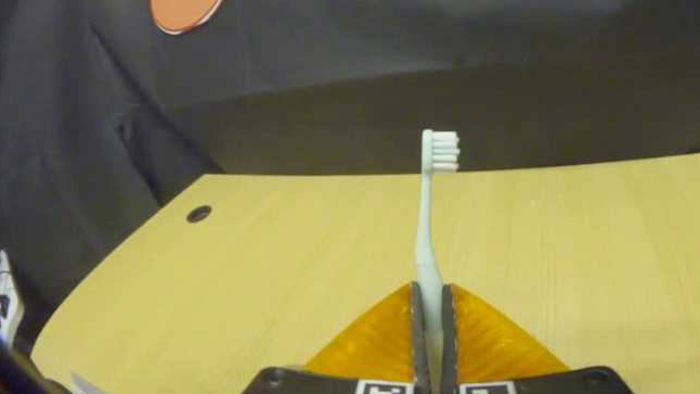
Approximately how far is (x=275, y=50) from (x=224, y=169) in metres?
0.338

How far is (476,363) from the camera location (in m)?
0.089

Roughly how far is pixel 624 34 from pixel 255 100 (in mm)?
547

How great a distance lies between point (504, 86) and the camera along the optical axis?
0.364 meters

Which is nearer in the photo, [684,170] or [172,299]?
[684,170]

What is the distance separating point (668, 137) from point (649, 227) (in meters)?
0.167

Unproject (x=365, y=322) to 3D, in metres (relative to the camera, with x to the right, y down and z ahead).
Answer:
(0.003, 0.052, 0.120)

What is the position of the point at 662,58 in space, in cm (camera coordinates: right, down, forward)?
(34.3, -16.6, 24.3)

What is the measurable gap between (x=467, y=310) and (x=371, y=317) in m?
0.036

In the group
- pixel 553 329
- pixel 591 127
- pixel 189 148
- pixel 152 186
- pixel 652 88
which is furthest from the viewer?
pixel 152 186

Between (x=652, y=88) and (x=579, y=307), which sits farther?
(x=652, y=88)

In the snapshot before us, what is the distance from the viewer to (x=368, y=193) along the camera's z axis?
1.641 ft

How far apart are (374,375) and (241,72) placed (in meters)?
0.561

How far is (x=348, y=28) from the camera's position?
0.407 meters

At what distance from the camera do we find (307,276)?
388mm

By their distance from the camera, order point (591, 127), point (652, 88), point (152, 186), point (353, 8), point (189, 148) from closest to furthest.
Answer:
point (652, 88) < point (591, 127) < point (353, 8) < point (189, 148) < point (152, 186)

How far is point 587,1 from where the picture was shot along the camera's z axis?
0.248 metres

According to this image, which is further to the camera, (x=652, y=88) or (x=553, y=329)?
(x=652, y=88)

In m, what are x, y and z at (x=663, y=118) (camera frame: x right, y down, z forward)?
(0.379, -0.094, 0.291)

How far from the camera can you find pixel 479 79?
372mm

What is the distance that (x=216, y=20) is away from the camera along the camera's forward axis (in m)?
0.504

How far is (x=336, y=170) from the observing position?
0.577 meters

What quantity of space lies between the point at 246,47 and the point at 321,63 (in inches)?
5.94
